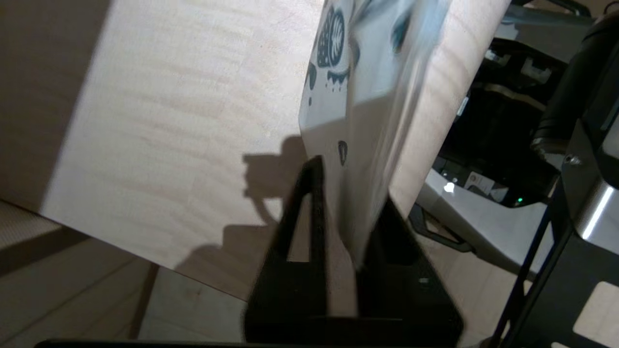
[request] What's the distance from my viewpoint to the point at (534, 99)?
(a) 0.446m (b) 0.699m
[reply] b
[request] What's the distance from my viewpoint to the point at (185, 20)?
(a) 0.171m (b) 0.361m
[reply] a
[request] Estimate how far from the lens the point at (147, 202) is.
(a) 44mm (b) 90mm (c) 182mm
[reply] c
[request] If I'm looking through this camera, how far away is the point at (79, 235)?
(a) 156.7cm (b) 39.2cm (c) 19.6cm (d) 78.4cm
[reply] c
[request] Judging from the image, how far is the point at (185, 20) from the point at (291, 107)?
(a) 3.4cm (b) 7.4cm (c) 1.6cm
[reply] b
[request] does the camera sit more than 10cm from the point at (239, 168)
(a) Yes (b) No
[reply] a
